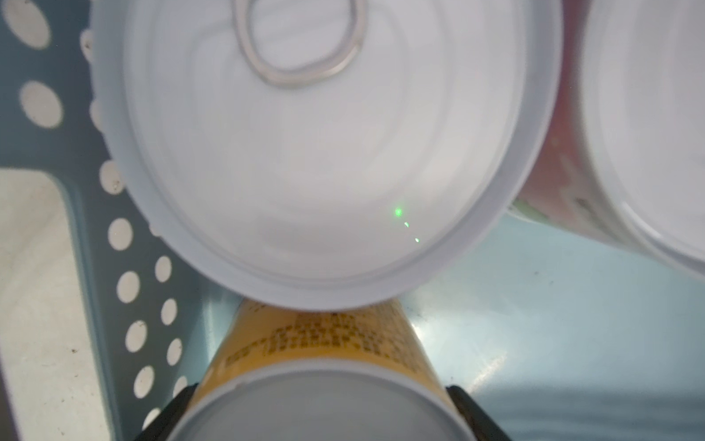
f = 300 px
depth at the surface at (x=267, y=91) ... 0.05 metres
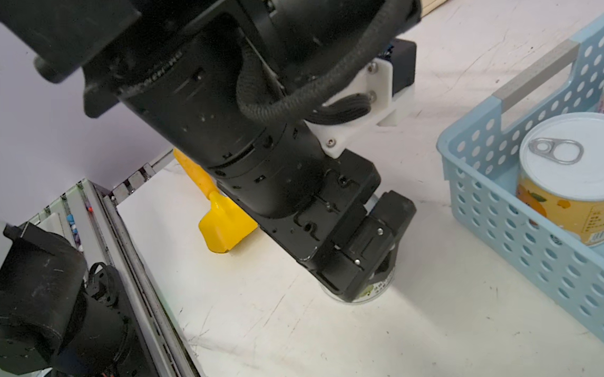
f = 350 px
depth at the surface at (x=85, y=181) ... 0.57 metres
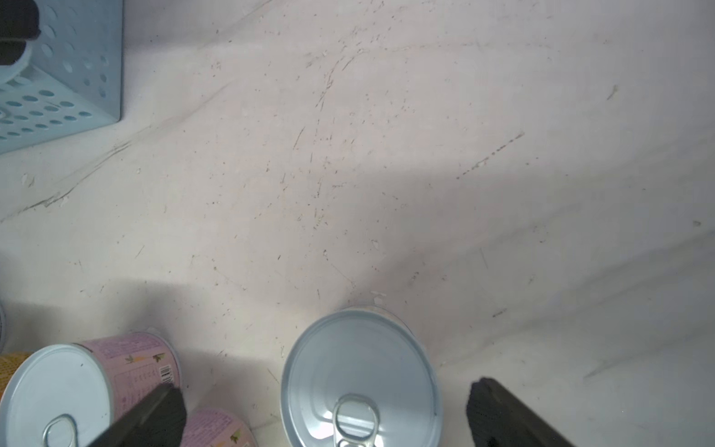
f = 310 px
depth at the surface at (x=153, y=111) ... 0.25 metres
